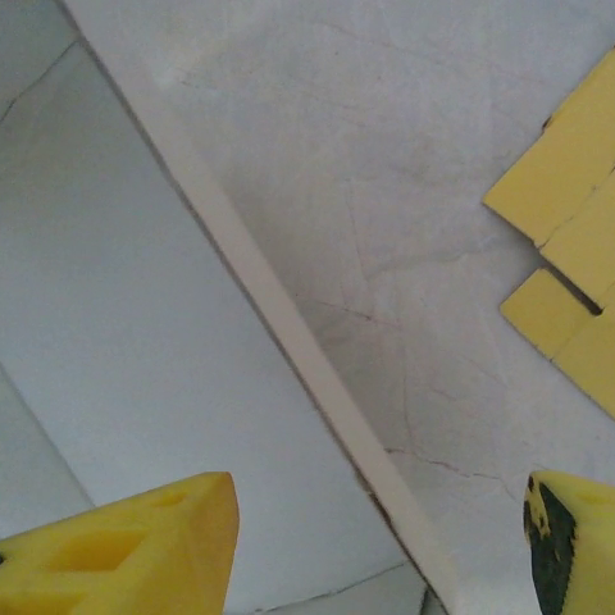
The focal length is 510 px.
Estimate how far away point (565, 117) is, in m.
0.20
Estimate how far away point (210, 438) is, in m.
0.21
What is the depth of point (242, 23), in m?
0.22
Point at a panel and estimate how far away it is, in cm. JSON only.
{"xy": [121, 319], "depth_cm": 21.2}
